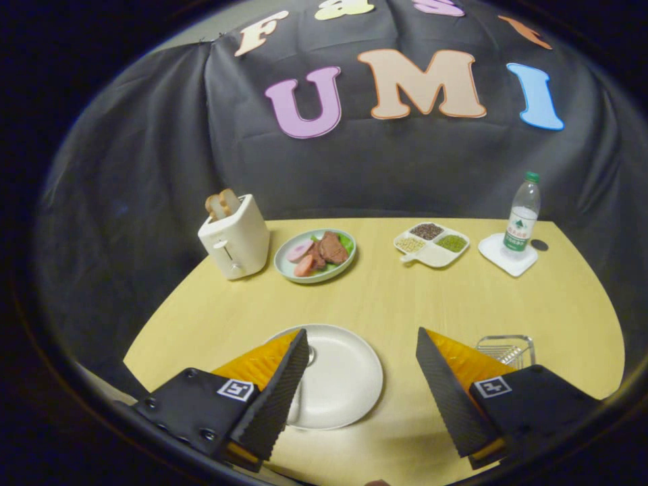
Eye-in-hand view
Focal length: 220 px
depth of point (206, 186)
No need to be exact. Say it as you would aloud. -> eighty-eight centimetres
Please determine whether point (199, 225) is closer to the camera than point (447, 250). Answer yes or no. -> no
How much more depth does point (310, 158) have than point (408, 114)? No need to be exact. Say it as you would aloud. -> twenty-one centimetres
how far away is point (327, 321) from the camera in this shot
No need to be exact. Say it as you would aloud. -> thirty-eight centimetres
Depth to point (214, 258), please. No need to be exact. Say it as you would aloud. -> fifty-three centimetres
